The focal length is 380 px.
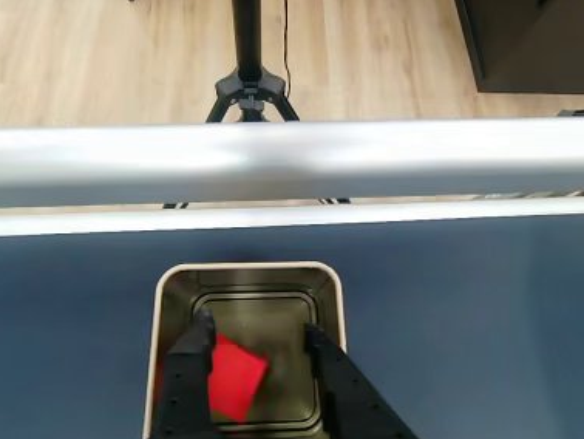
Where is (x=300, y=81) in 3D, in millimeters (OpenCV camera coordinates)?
(20, -350, 969)

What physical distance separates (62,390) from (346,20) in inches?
42.32

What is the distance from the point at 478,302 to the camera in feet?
0.799

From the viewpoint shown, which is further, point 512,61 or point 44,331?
point 512,61

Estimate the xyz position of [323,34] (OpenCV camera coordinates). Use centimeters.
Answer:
(8.3, -49.0, 101.7)

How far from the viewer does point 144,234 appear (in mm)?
243

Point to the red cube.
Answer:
(235, 381)

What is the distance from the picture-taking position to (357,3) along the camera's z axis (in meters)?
1.057

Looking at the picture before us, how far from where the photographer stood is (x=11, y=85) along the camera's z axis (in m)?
0.914

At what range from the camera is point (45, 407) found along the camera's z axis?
0.694 ft

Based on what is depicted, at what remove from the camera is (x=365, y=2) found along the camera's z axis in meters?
1.060

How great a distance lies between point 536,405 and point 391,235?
0.128 meters

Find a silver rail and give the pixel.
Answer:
(288, 158)

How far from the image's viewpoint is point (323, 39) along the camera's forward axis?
1014 mm

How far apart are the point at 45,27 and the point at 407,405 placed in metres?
1.208

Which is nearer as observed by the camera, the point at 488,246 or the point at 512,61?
the point at 488,246

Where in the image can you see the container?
(244, 268)

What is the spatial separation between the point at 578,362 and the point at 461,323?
2.90 inches

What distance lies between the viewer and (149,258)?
23.9cm

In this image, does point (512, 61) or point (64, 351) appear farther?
point (512, 61)
